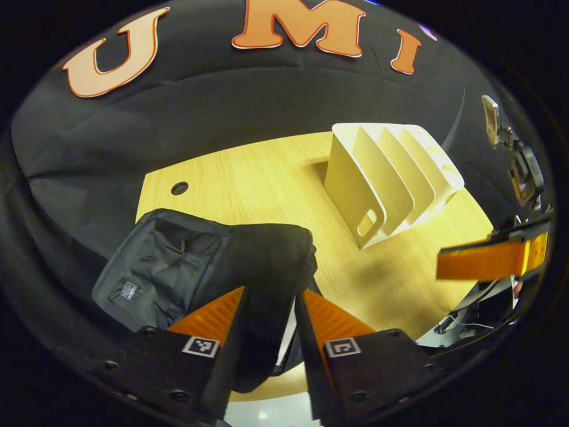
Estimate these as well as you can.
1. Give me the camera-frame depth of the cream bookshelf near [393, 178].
340 mm
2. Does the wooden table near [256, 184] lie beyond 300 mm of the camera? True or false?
True
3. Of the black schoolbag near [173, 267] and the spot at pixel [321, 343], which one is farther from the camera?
The black schoolbag near [173, 267]
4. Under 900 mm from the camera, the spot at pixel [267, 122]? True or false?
True
